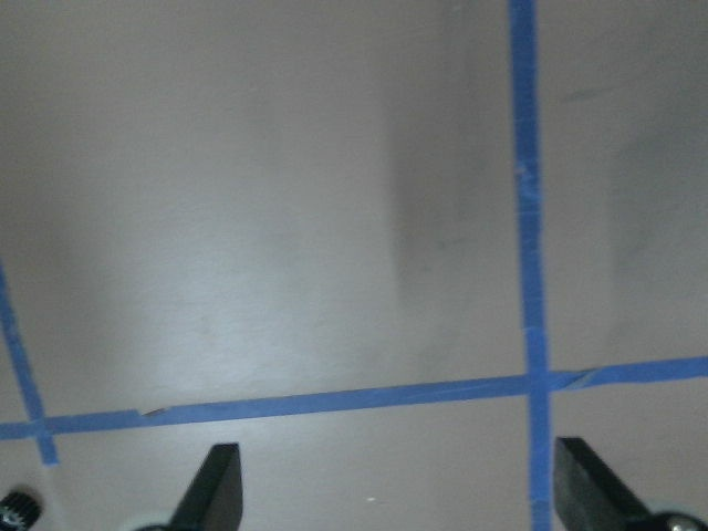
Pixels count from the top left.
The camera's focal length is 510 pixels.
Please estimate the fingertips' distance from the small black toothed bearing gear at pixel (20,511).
It measures 23 cm.

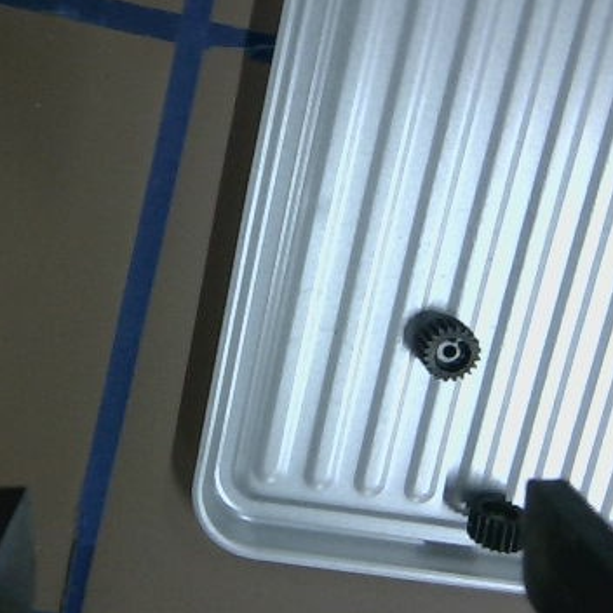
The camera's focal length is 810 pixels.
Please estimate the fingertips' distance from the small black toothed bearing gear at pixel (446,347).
It measures 16 cm.

